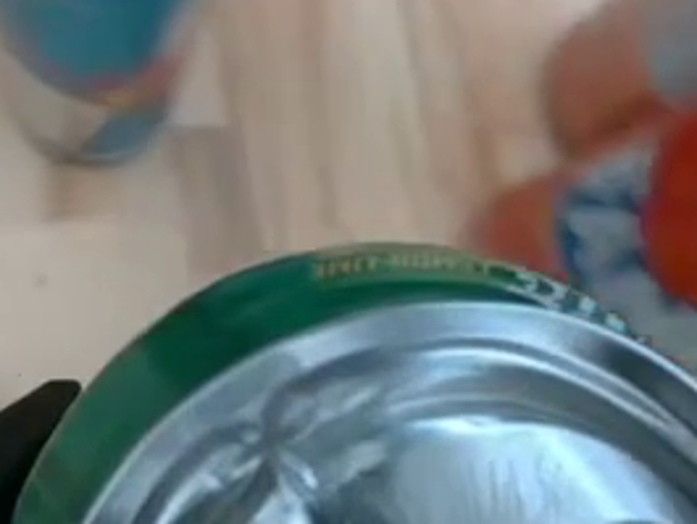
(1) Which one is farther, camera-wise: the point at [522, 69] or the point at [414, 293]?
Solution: The point at [522, 69].
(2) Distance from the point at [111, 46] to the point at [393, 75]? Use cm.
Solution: About 15.2 cm.
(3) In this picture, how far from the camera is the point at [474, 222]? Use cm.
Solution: About 30.9 cm.
